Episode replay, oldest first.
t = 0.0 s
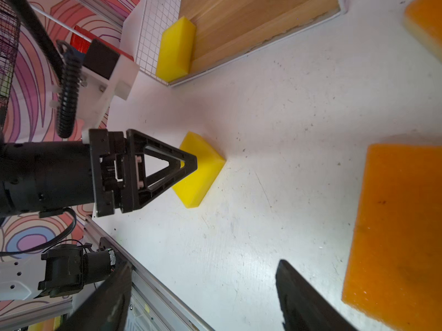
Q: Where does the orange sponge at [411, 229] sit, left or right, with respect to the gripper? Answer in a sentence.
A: For the orange sponge at [411, 229], it's right.
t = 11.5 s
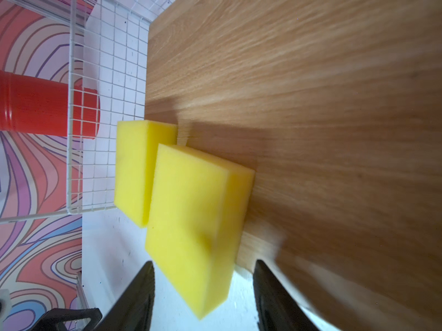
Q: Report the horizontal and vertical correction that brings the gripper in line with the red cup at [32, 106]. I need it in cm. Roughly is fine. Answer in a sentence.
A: Correction is 29 cm to the left and 3 cm up.
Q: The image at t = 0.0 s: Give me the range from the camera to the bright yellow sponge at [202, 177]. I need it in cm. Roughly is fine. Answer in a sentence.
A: The camera is 26 cm from the bright yellow sponge at [202, 177].
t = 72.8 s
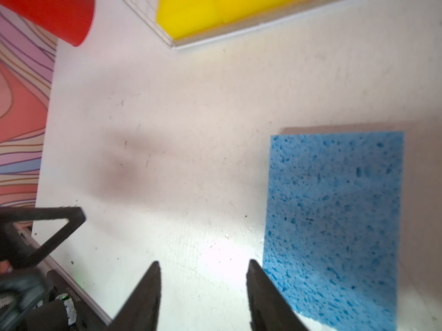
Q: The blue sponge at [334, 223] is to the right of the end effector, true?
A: Yes
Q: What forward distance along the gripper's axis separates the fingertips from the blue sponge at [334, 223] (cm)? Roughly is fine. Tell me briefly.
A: 4 cm forward.
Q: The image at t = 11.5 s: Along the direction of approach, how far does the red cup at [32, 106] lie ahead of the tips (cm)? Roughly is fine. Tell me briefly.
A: Approximately 27 cm.
